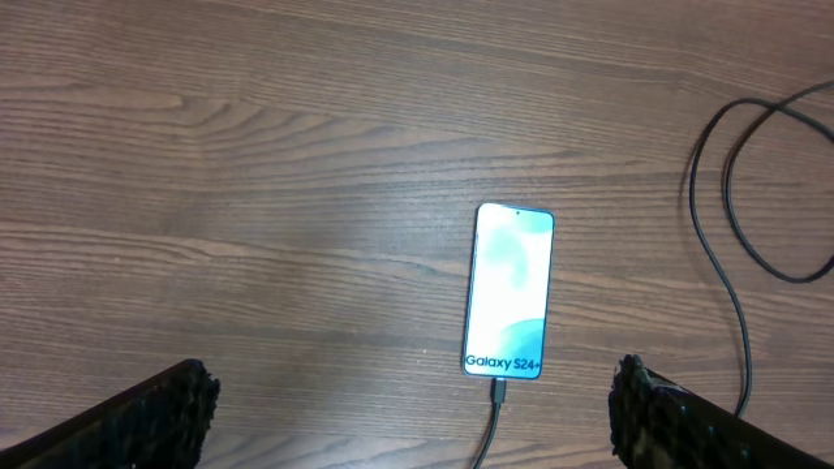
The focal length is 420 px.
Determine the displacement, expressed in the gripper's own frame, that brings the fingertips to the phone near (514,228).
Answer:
Right: 9.1 cm, then down: 9.8 cm, then forward: 29.1 cm
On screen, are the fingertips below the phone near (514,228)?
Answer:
Yep
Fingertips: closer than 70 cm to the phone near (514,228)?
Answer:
Yep
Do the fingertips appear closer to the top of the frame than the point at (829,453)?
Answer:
Yep
